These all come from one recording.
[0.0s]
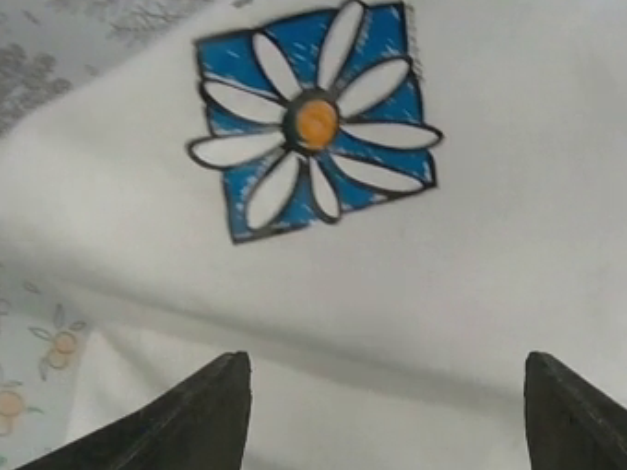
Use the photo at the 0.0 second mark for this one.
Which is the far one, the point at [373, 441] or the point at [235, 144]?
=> The point at [373, 441].
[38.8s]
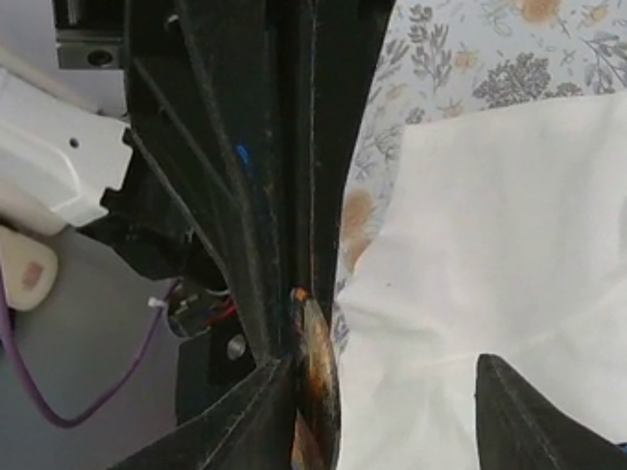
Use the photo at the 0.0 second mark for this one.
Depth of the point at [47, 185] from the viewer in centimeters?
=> ~24.9cm.
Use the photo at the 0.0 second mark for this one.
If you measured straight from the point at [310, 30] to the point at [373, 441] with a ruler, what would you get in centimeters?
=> ~16.3cm.
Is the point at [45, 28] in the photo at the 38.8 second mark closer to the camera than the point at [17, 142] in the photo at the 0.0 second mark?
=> No.
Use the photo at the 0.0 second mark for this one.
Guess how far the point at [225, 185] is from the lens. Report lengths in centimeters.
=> ~25.0cm.
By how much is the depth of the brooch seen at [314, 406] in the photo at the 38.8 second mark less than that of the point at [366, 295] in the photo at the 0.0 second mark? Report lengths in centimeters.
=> 10.5cm.
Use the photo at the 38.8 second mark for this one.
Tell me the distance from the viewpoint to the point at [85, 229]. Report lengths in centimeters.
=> ~51.2cm.
